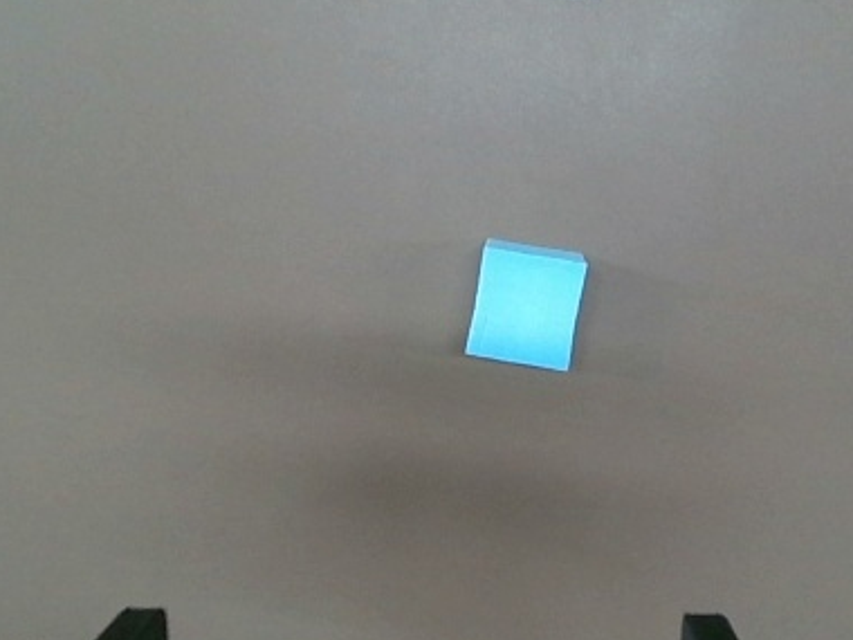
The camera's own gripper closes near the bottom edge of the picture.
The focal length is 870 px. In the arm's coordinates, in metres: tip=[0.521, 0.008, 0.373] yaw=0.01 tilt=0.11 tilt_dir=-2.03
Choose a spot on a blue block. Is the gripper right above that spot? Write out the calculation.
Blue block: at (528, 290)
Going straight down, the gripper lands at: (493, 302)
Offset right in the image ≈ 0.020 m
Offset up in the image ≈ 0.007 m
Image right, in the arm's axes = (cos(yaw), sin(yaw)) = (cos(0.01), sin(0.01)) = (1.000, 0.010)
Image up, in the arm's axes = (-sin(yaw), cos(yaw)) = (-0.010, 1.000)
Move = offset right · image right + offset up · image up = 0.020 · (1.000, 0.010) + 0.007 · (-0.010, 1.000) = (0.020, 0.007) m
Goal = tip + move = (0.521, 0.008) + (0.020, 0.007) = (0.541, 0.015) m
Length of the move = √(0.020² + 0.007²) = 0.021 m
Lined up (within 0.02 m)? 0.021 ≥ 0.02, so no
